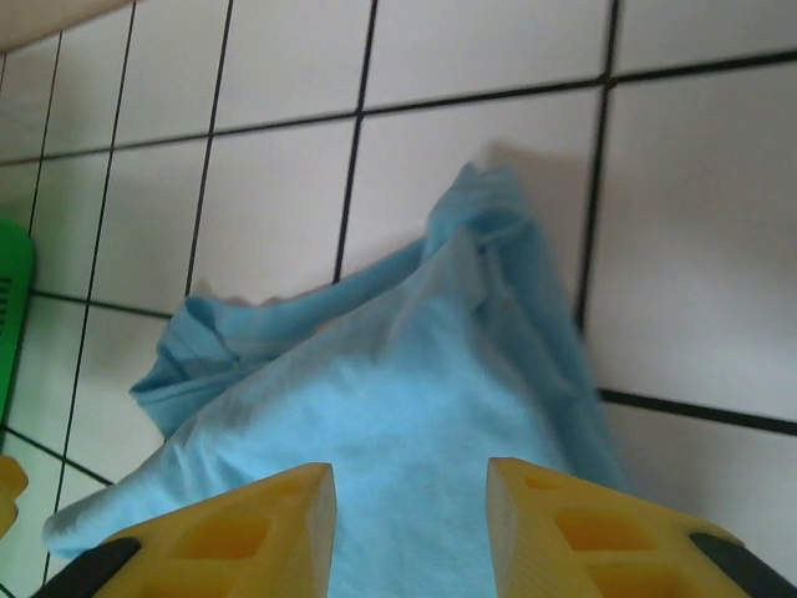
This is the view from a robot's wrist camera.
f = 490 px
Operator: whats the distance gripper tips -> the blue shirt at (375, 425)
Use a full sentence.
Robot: The blue shirt at (375, 425) lies roughly 51 mm from the fingertips.
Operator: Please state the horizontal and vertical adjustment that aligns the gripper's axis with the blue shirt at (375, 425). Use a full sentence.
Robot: In the gripper's frame, pointing the fingers straight at the blue shirt at (375, 425) calls for a shift of 9 mm left and 23 mm down.
